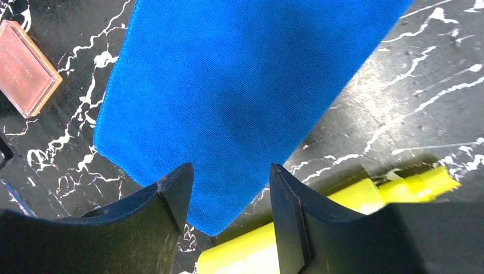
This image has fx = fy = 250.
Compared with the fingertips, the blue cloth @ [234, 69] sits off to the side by 0.3 centimetres to the right.
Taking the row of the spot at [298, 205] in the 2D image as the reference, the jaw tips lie above it.
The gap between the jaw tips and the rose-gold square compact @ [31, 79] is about 22.8 centimetres.
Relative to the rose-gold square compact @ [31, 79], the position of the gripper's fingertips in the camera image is lower.
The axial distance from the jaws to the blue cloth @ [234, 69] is 6.9 centimetres.
